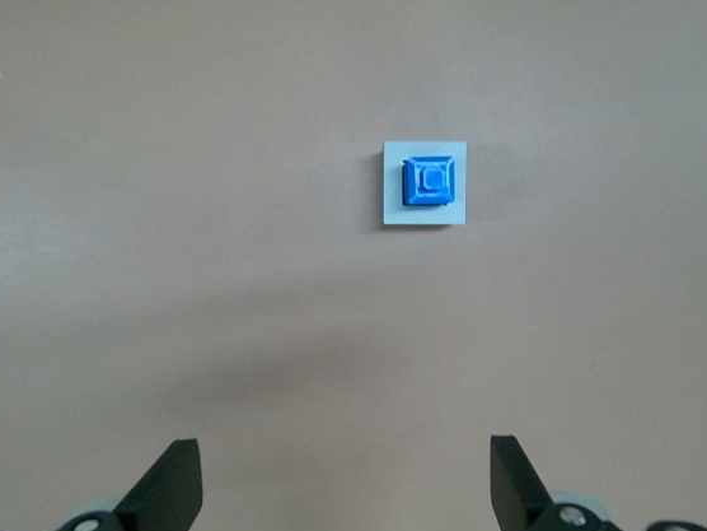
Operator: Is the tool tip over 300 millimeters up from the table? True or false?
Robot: True.
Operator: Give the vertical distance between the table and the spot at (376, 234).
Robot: 0 millimeters.
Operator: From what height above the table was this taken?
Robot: 622 millimeters.
